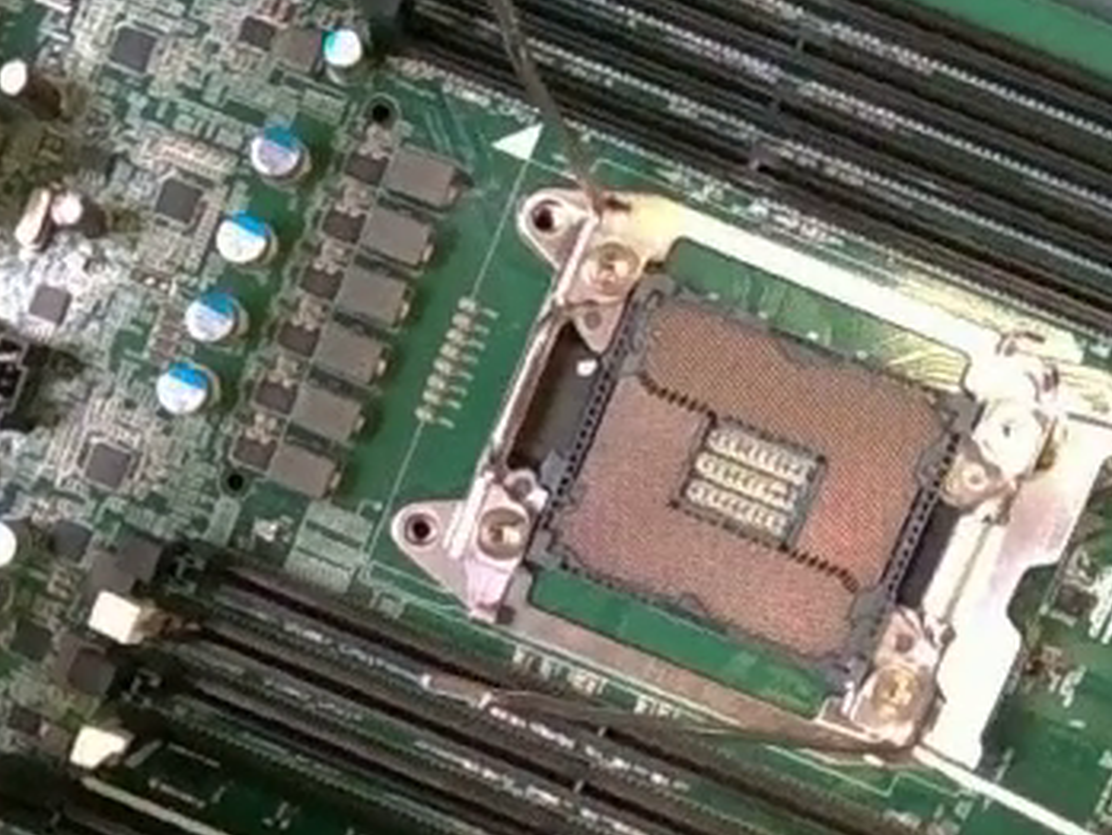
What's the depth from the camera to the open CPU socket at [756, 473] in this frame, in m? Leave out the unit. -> 0.209
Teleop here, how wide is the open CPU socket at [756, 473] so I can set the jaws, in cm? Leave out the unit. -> 8.5
